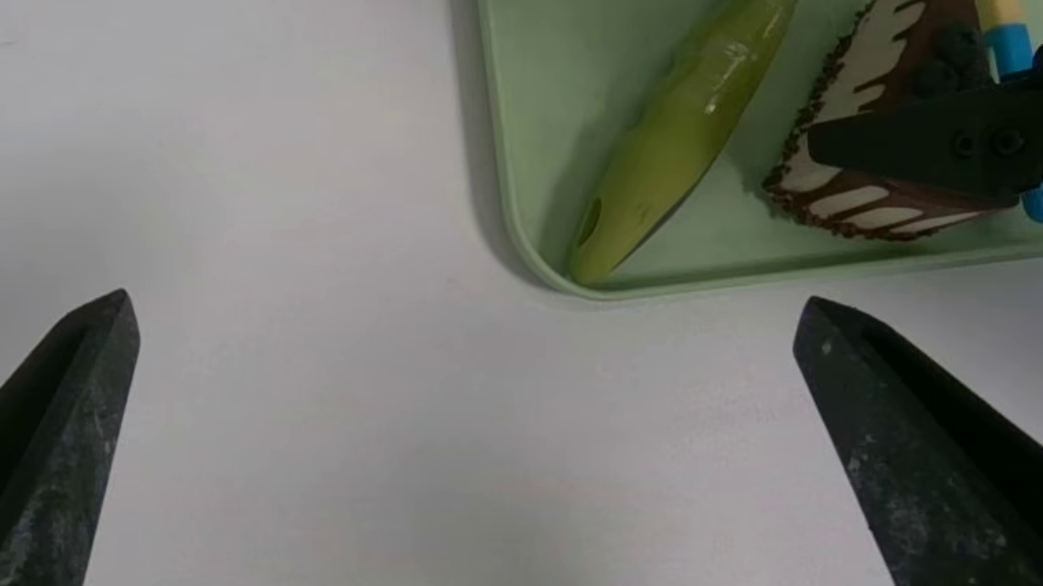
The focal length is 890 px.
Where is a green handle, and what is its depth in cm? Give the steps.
Position in the image: (662, 156)
Edges: (646, 113), (716, 156)
Apparent size = sqrt((716 - 646)**2 + (156 - 113)**2) = 82 px
Physical size ~ 2.6 cm
Depth = focal length * physical size / apparent size = 890 * 2.6 / 82 = 28.2 cm
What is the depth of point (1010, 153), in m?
0.23
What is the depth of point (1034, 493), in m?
0.09
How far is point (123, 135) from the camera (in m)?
0.27
